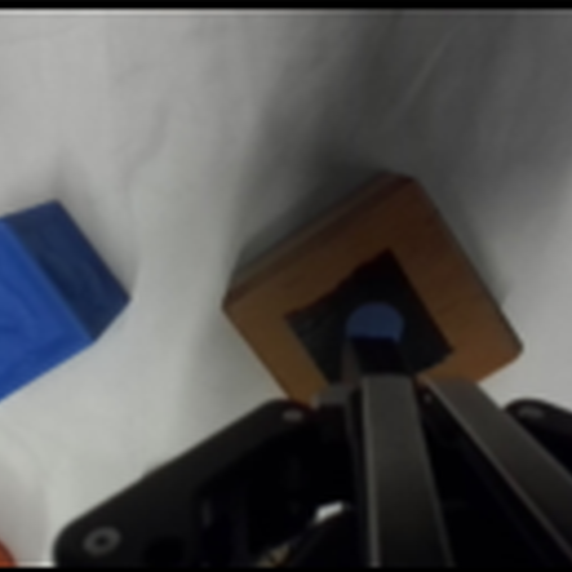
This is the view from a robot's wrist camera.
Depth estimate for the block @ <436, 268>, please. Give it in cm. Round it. 21
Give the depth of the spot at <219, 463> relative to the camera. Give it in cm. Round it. 10
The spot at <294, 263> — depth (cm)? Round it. 21
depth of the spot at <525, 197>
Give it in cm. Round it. 24
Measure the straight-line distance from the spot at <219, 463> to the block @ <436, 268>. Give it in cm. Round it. 14
